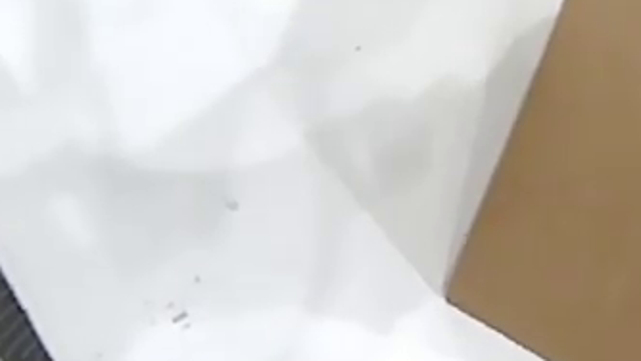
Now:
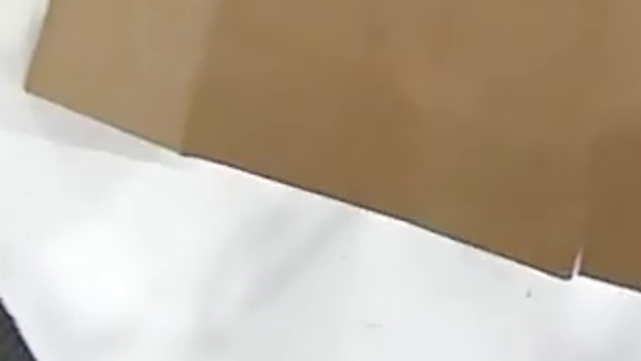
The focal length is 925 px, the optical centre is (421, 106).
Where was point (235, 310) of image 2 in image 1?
out of view
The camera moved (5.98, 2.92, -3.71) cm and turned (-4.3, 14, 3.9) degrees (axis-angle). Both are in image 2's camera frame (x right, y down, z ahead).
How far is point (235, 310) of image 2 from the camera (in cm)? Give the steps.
In image 1: out of view, so can't triangulate
Estimated depth ≈ 27.9 cm
